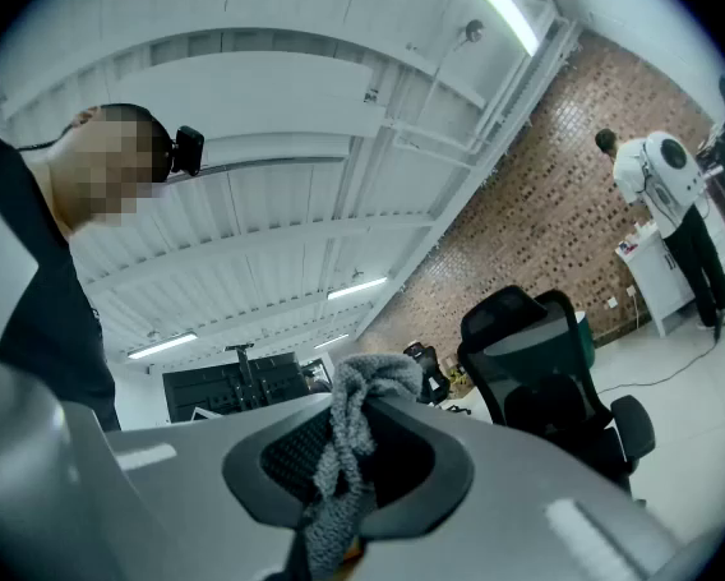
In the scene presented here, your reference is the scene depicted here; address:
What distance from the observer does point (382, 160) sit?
1945 millimetres

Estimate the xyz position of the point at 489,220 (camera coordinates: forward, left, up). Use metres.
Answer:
(2.387, -1.783, 0.998)

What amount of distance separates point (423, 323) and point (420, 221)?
2119mm

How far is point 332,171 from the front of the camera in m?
1.808

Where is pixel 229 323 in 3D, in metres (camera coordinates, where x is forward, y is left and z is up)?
(3.012, 2.394, -0.580)

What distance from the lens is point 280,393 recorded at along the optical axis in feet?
4.958

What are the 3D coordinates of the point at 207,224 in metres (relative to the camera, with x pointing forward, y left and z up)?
(1.551, 1.525, 0.677)

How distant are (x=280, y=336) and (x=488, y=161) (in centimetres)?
538.5

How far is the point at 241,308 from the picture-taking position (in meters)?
2.993

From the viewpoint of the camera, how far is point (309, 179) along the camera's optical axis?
1766mm

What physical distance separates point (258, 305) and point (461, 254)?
3.555 metres

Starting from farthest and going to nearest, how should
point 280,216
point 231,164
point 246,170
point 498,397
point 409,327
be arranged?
point 409,327, point 280,216, point 246,170, point 231,164, point 498,397

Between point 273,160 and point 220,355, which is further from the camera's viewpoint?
point 220,355

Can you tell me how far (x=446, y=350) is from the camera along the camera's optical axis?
3598mm

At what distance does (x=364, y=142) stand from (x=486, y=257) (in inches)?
87.46

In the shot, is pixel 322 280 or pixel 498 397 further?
pixel 322 280

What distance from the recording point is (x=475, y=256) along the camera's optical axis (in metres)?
2.710

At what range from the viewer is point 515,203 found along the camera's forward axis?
6.626ft

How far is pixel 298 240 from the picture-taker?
219.8 centimetres

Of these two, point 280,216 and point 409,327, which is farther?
point 409,327

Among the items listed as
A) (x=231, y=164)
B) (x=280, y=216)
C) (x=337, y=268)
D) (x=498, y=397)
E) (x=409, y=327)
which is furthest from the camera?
(x=409, y=327)

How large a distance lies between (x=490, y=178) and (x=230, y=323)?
4.714m

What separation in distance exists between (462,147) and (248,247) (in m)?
2.687
